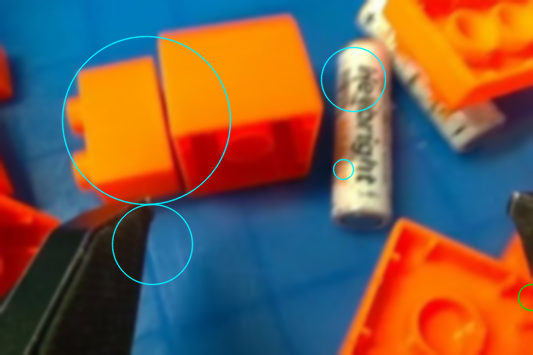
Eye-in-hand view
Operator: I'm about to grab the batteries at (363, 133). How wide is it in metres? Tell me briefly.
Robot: 0.014 metres
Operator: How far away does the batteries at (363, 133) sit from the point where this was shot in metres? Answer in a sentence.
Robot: The depth is 0.128 metres.
